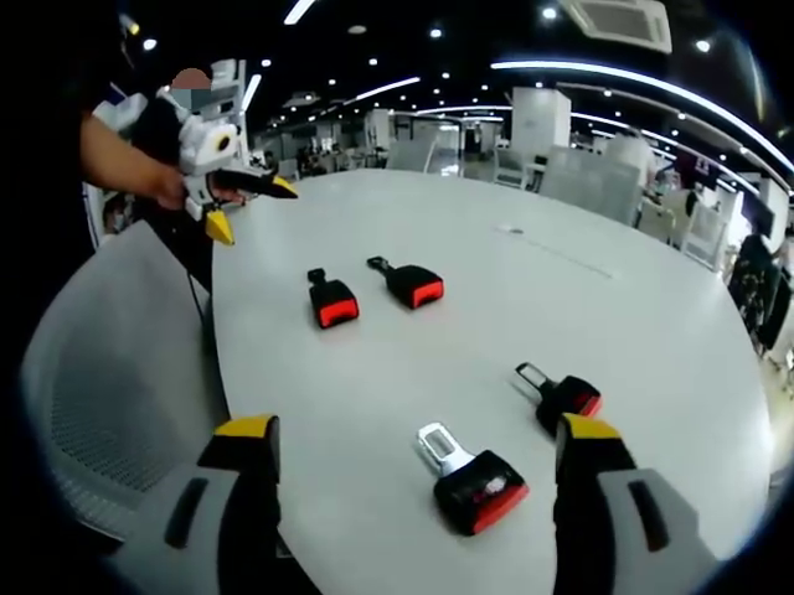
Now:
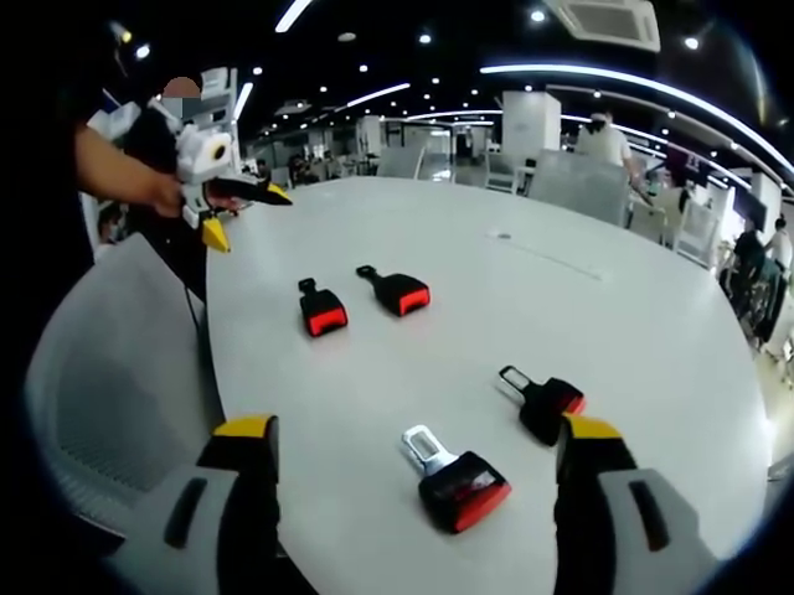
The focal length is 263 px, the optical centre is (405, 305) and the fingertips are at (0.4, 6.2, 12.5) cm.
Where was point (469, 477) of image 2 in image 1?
[487, 478]
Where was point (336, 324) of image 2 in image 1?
[347, 315]
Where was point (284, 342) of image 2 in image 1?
[292, 334]
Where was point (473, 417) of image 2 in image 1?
[489, 414]
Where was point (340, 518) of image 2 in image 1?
[349, 519]
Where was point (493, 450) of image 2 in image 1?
[510, 450]
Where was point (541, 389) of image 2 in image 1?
[558, 387]
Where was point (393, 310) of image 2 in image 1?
[406, 302]
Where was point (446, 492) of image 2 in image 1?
[464, 494]
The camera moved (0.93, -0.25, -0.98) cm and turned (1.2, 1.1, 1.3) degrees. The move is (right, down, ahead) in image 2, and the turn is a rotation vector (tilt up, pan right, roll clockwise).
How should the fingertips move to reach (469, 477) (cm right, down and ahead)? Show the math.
Match in image 1: (487, 478)
Lens distortion: too large to triangulate
Depth: about 13.7 cm
Right of the camera: about 4.1 cm
Down from the camera: about 11.0 cm
From the fingertips = (right, down, depth) - fingertips = (4.1, 11.0, 13.7) - (0.4, 6.2, 12.5) = (3.7, 4.8, 1.2) cm
Between the fingers? no
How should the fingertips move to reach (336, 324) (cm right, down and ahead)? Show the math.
Match in image 1: (347, 315)
Lens distortion: small
Corrected for the turn = (347, 315) rotated by (-1.2, -1.1, -1.3) degrees = (342, 322)
Parallax in x = 342 - 336 = 6 px, too small to triangulate
Depth: about 30.3 cm
Right of the camera: about -8.1 cm
Down from the camera: about 2.3 cm
From the fingertips = (right, down, depth) - fingertips = (-8.1, 2.3, 30.3) - (0.4, 6.2, 12.5) = (-8.5, -3.9, 17.8) cm
Between the fingers? no
